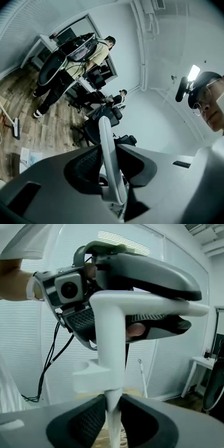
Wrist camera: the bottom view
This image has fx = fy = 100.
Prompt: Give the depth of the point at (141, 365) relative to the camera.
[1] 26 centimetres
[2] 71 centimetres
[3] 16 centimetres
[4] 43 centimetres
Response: 2

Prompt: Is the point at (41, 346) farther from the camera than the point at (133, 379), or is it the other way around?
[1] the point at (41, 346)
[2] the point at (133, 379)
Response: 2

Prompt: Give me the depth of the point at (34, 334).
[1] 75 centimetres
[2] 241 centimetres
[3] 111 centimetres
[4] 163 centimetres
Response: 1

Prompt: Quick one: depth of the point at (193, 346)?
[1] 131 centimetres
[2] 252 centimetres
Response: 1

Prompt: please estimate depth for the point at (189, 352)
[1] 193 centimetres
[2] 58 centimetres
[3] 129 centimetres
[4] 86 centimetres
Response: 3

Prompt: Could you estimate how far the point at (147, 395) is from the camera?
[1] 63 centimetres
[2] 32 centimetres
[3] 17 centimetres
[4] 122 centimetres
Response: 1

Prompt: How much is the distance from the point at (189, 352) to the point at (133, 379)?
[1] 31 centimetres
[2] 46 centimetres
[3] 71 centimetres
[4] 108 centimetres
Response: 4

